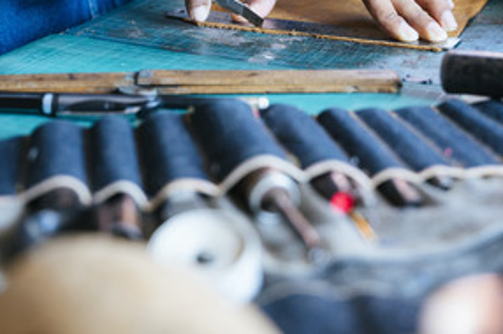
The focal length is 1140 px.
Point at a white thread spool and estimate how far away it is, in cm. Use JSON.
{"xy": [213, 250], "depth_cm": 48.7}
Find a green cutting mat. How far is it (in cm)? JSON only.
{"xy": [176, 51], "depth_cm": 76.1}
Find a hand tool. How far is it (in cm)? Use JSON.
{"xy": [153, 83], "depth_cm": 67.2}
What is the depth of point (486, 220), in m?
0.516
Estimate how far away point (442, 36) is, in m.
0.763
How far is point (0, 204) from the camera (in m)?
0.526
